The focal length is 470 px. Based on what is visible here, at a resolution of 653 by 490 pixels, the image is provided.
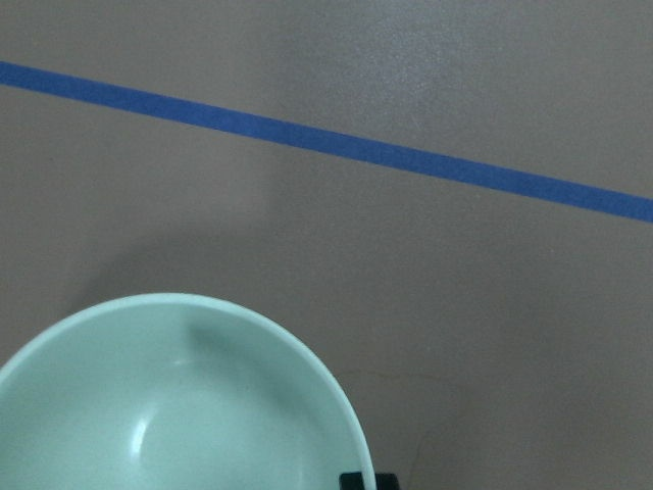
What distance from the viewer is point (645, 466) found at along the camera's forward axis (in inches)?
7.71

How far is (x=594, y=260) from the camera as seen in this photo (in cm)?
20.1

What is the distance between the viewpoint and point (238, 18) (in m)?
0.21

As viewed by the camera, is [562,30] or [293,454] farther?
[562,30]

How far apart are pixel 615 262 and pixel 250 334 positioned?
0.514 ft

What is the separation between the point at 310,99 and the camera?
20.6cm

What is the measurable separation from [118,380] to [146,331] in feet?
0.08

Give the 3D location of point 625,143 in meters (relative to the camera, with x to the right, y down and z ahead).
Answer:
(0.131, -0.044, 0.205)

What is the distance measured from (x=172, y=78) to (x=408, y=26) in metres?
0.11

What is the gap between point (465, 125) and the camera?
0.21 metres

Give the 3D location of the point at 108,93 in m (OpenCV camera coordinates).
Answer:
(-0.096, -0.066, 0.207)

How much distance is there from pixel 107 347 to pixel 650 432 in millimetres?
221

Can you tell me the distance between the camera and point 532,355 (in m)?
0.20

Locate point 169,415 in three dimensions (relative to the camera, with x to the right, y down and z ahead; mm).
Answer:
(-63, 70, 190)

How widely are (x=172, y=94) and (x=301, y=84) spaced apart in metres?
0.06

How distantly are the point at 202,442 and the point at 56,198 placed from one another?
12.1 centimetres

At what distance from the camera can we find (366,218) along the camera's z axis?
0.20m

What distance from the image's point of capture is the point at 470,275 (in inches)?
7.91

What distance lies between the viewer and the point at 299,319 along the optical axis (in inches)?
7.87
